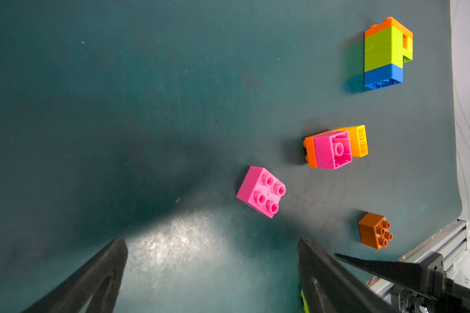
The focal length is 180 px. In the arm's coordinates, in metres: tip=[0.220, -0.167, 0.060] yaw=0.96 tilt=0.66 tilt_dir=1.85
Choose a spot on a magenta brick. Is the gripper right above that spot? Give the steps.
Magenta brick: at (261, 191)
Where the gripper would land: (186, 220)
Gap right in the image ≈ 0.060 m
Gap up in the image ≈ 0.019 m
Image right, in the arm's axes = (cos(yaw), sin(yaw)) = (cos(0.96), sin(0.96)) = (0.574, 0.819)
Image up, in the arm's axes = (-sin(yaw), cos(yaw)) = (-0.819, 0.574)
Move = gap right × image right + gap up × image up = 0.060 × (0.574, 0.819) + 0.019 × (-0.819, 0.574) = (0.019, 0.060) m
Target = tip + move = (0.220, -0.167) + (0.019, 0.060) = (0.239, -0.107) m
Length of the move = √(0.019² + 0.060²) = 0.063 m
Lined up (within 0.02 m)? 0.063 ≥ 0.02, so no
